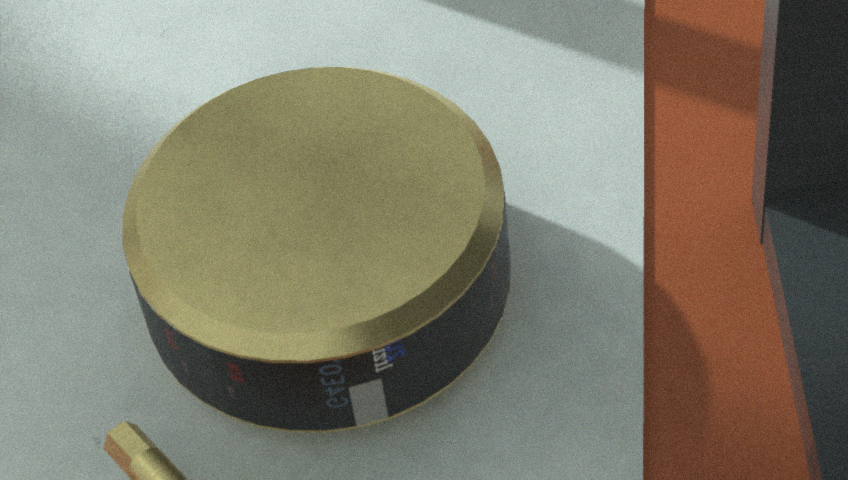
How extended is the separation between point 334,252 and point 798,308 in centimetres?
10.2

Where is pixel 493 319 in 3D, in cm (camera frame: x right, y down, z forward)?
(1.5, 1.8, 42.5)

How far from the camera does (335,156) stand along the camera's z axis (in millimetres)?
425

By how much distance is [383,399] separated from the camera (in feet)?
1.346

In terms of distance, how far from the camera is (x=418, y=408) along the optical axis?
423 millimetres

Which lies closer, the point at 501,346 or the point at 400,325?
the point at 400,325

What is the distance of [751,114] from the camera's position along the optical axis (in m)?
0.472

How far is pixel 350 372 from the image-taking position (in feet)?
1.312

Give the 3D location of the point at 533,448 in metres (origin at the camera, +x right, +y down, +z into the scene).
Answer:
(0.024, 0.045, 0.413)

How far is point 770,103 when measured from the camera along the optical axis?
41.0 centimetres

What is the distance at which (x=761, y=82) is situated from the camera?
0.421 meters

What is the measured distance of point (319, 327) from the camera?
0.395 meters

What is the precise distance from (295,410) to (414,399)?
26 millimetres

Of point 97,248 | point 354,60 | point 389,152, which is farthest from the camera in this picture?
point 354,60

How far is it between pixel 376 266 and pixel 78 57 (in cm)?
13.9

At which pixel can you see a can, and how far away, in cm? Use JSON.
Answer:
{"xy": [320, 248], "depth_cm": 40.9}

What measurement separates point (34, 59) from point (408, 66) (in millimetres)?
100

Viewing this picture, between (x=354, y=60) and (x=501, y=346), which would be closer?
(x=501, y=346)
